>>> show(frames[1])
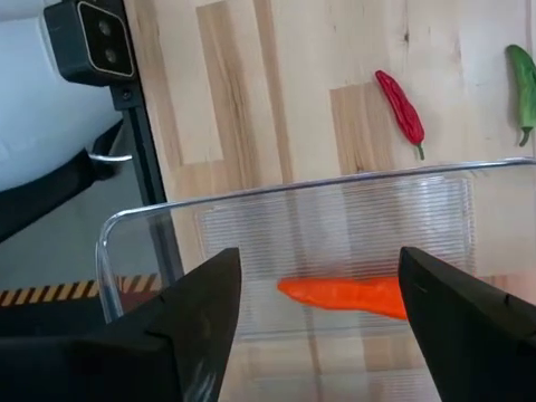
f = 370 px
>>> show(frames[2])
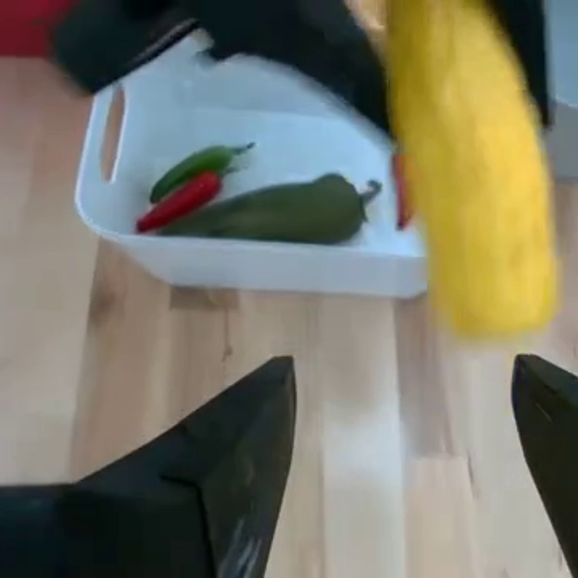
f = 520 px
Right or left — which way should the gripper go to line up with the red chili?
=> left
